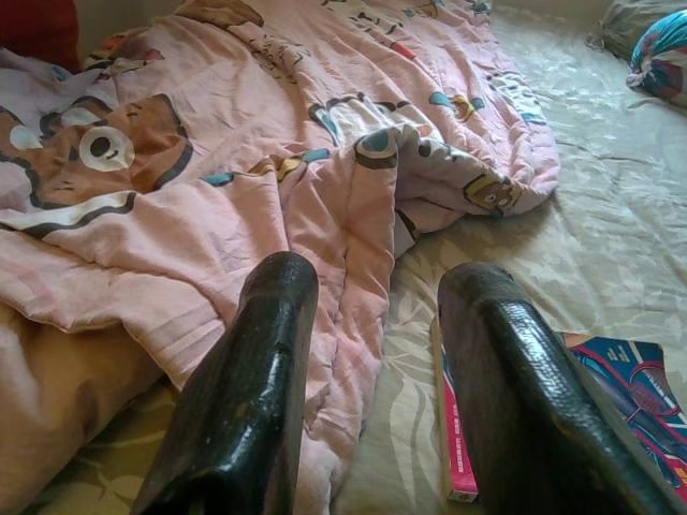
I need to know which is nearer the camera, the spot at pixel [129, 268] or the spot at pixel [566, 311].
The spot at pixel [129, 268].
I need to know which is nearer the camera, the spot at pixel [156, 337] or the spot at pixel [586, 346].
The spot at pixel [156, 337].
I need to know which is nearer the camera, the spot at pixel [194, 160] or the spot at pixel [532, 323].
The spot at pixel [532, 323].
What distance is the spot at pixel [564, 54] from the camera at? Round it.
102 centimeters.
